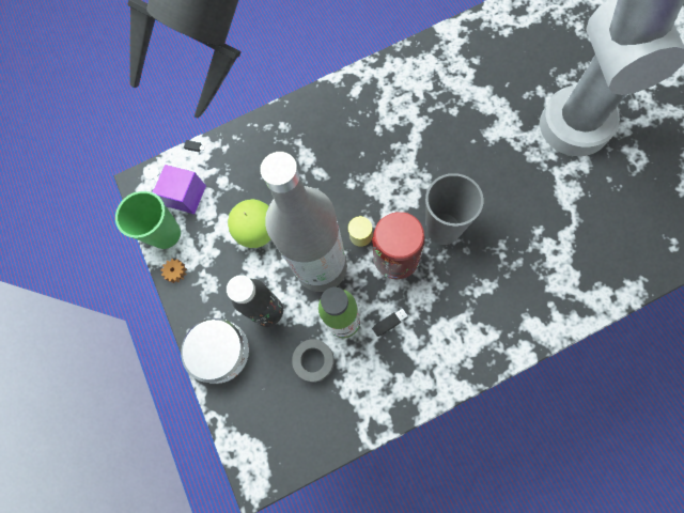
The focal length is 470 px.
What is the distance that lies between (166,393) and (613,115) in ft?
3.850

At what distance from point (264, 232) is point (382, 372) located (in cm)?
24.8

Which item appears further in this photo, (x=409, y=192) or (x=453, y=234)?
(x=409, y=192)

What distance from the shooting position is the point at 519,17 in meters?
0.781

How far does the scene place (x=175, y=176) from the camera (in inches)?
27.00

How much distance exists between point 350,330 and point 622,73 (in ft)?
1.421

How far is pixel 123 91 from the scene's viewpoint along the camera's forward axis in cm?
154.4

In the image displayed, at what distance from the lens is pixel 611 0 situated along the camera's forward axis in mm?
531

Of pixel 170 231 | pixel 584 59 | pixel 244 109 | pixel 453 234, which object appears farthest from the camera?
pixel 244 109

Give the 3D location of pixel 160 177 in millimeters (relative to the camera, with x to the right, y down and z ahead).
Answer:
(-264, -115, 687)

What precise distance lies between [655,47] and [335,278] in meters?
0.443

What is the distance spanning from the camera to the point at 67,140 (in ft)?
4.936

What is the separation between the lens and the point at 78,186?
1.452 metres

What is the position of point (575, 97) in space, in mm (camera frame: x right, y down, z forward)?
(316, -215, 637)

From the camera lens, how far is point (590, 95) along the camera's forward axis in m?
0.610

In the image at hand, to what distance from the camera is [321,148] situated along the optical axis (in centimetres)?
73.8

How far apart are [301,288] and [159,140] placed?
1039 mm

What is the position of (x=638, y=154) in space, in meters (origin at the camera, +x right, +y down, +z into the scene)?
(0.437, -0.150, 0.694)

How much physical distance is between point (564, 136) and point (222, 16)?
19.25 inches

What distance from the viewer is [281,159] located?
15.59 inches

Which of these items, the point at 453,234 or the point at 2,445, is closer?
the point at 453,234

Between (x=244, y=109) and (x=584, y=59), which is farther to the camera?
(x=244, y=109)

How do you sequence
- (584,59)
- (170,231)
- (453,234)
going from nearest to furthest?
(453,234), (170,231), (584,59)
